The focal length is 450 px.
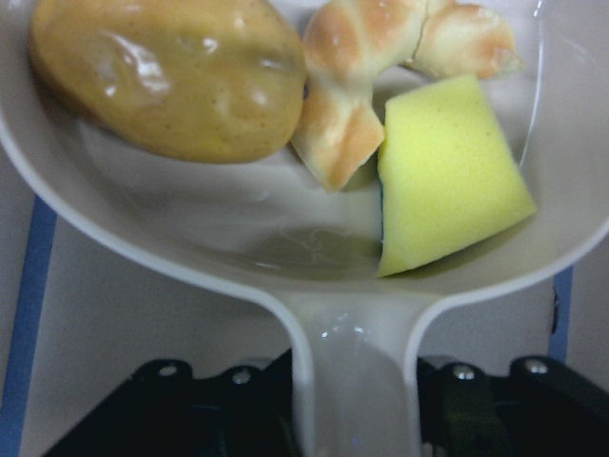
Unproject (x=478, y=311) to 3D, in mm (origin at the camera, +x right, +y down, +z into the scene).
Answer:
(79, 40, 213)

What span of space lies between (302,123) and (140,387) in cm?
11.4

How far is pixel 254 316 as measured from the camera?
195 millimetres

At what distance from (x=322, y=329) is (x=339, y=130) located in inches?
3.39

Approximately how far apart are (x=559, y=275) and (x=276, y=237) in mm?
144

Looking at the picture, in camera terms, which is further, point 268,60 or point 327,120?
point 327,120

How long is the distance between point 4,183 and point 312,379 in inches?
6.31

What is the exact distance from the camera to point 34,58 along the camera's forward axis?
0.466 feet

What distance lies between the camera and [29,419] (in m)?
0.18

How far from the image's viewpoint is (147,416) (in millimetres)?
90

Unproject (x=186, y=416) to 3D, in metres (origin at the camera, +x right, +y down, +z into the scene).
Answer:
(-0.028, 0.041, 0.097)

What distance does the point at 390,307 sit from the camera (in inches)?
4.82

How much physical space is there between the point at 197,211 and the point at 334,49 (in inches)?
3.31

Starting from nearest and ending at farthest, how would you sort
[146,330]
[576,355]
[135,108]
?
[135,108], [146,330], [576,355]

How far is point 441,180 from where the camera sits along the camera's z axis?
6.81 inches

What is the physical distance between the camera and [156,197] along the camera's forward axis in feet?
0.59

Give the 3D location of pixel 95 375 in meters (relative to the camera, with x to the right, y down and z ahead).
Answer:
(-0.090, 0.062, 0.185)

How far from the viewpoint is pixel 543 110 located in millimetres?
203

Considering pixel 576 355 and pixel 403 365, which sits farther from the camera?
pixel 576 355

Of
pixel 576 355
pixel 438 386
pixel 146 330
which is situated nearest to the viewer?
pixel 438 386

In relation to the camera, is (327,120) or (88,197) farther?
(327,120)

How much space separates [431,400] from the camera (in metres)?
0.10

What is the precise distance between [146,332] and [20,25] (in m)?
0.12
